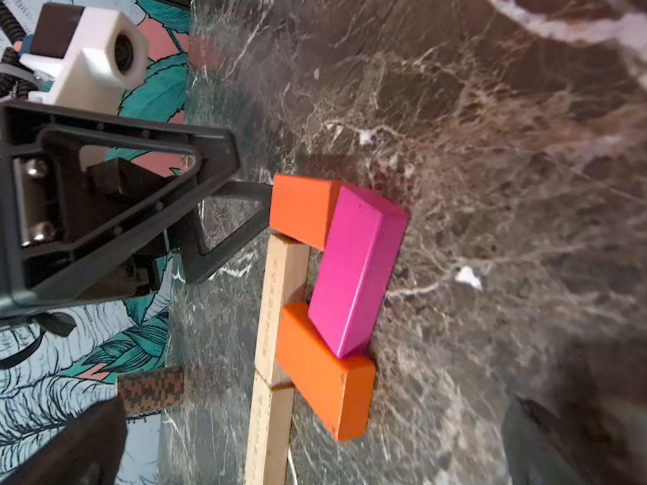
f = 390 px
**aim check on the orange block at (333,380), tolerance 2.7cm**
no

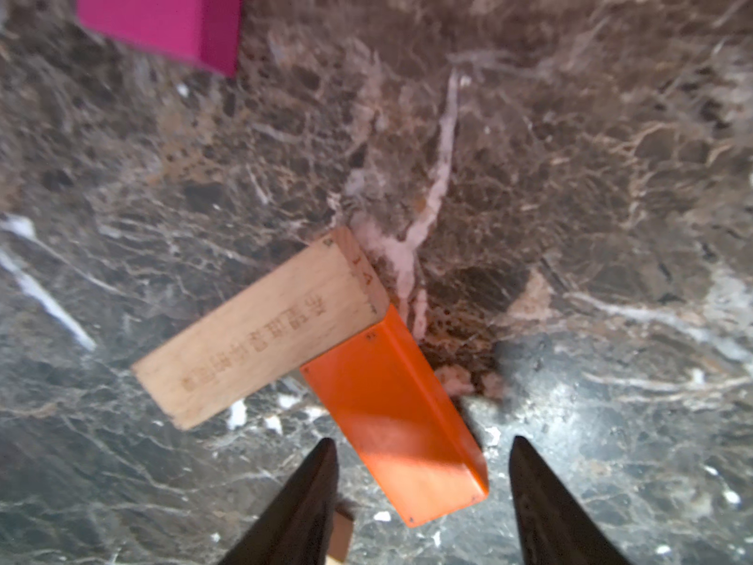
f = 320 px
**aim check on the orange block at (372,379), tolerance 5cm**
yes

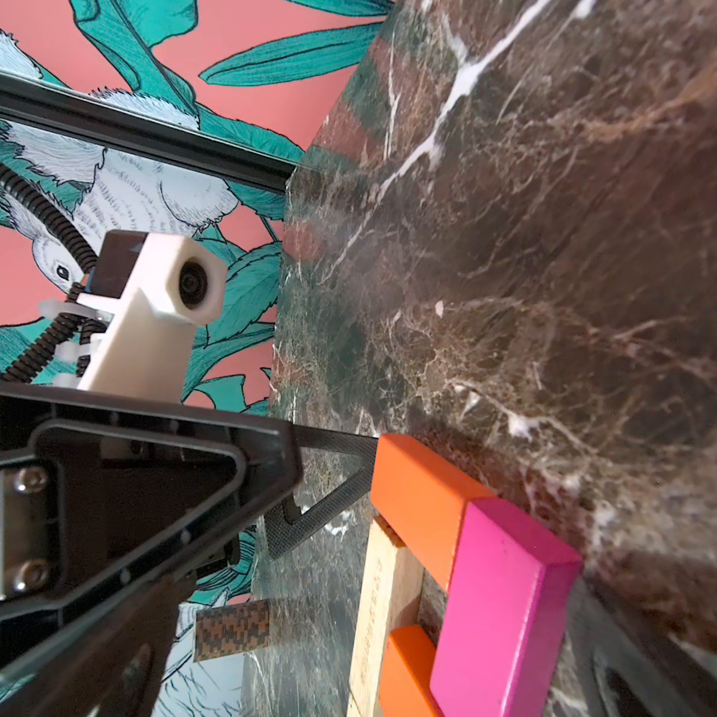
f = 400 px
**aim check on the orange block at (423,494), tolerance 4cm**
yes

